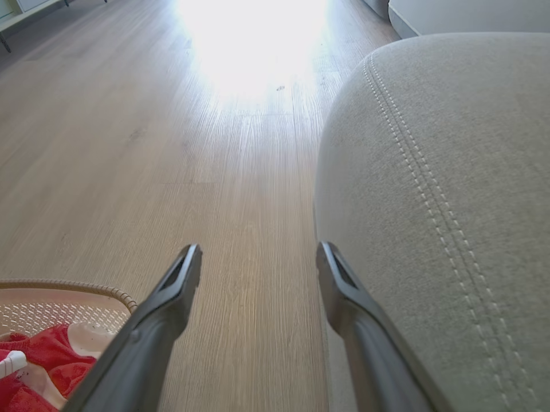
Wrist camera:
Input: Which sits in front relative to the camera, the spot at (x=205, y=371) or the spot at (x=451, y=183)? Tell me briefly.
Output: The spot at (x=451, y=183), by the look of it.
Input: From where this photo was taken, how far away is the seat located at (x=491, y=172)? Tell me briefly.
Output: Maybe 164 millimeters.
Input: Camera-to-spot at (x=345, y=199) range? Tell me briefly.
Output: The camera is 270 millimeters from the spot at (x=345, y=199).
